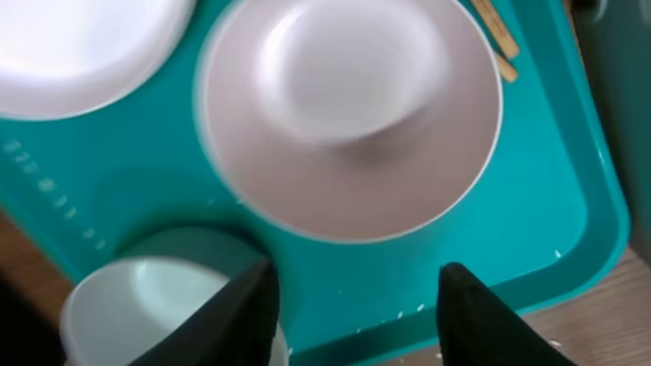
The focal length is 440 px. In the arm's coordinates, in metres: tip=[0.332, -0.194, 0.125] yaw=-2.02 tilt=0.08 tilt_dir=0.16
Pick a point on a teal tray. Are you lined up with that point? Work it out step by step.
Teal tray: pixel (98, 178)
Spot straight below the gripper: (370, 102)
Gap right in the image ~ -0.154 m
Gap up in the image ~ -0.054 m
Image right, in the arm's axes = (cos(yaw), sin(yaw)) = (cos(-2.02), sin(-2.02)) = (-0.434, -0.901)
Image up, in the arm's axes = (-sin(yaw), cos(yaw)) = (0.901, -0.434)
Move = gap right * image right + gap up * image up = -0.154 * (-0.434, -0.901) + (-0.054) * (0.901, -0.434) = (0.018, 0.162) m
Goal = tip + move = (0.332, -0.194) + (0.018, 0.162) = (0.350, -0.032) m
Length of the move = sqrt(0.018**2 + 0.162**2) = 0.163 m
Lined up (within 0.02 m)? 0.163 >= 0.02, so no
